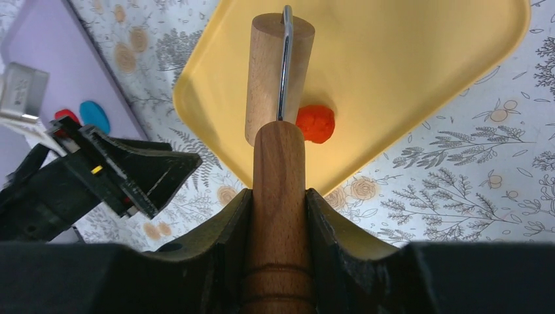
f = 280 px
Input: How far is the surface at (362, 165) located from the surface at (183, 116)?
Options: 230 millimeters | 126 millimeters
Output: 230 millimeters
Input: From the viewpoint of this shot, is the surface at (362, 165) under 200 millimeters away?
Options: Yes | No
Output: No
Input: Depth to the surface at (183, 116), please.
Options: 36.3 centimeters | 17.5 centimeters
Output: 36.3 centimeters
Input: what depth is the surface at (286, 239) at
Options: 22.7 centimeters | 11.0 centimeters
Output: 11.0 centimeters
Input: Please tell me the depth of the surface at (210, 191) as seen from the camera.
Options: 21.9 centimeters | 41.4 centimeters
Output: 41.4 centimeters
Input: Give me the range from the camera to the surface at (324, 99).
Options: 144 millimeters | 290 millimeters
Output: 290 millimeters
